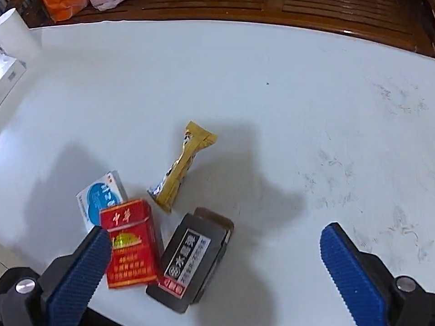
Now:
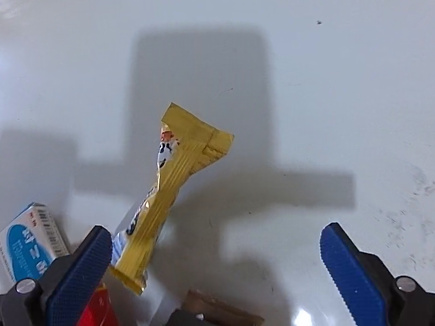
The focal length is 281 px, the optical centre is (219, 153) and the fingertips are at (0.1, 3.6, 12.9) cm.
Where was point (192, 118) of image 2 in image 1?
[199, 128]
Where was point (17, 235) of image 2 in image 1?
[97, 189]
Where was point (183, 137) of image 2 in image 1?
[195, 134]
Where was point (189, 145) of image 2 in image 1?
[198, 137]
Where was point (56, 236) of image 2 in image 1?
[122, 186]
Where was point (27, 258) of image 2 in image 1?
[101, 200]
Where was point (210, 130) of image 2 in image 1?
[207, 133]
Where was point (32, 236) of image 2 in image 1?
[108, 188]
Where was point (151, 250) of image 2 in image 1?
[177, 188]
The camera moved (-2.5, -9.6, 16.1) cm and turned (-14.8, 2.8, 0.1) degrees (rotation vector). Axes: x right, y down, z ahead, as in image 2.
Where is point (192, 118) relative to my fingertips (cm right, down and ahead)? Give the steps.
In image 1: (199, 128)
Lens distortion: small
With the camera's turn undone = (199, 128) rotated by (14.8, -2.8, -0.1) degrees = (183, 51)
Shift in y = 51 - 118 = -67 px
Pixels from centre = 51 - 153 = -102 px
Depth = (focal length * move down - pixels from centre * move ahead) / shift = (281 * (-9.6) - (-102) * 16.1) / (-67) = (-2697.6 - (-1642.2)) / (-67) = -1055.4 / (-67) = 15.8 cm
Right of the camera = (x - centre x) * depth / focal length = (192 - 219) * 15.8 / 281 = -1.5 cm
Down from the camera = (y - centre y) * depth / focal length = (118 - 153) * 15.8 / 281 = -2.0 cm
Offset = (right, down, depth) - fingertips = (-1.5, -2.0, 15.8) - (0.1, 3.6, 12.9) = (-1.6, -5.6, 2.9) cm
Is that point where the fingertips would close? no
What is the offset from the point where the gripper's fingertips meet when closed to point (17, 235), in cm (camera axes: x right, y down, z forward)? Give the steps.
In image 1: (97, 189)
Lens distortion: too large to triangulate
Depth by eye ~ 15.3 cm
Right of the camera ~ -14.2 cm
Down from the camera ~ 5.8 cm
Offset = (right, down, depth) - fingertips = (-14.2, 5.8, 15.3) - (0.1, 3.6, 12.9) = (-14.3, 2.2, 2.4) cm
Is that point where the fingertips would close? no
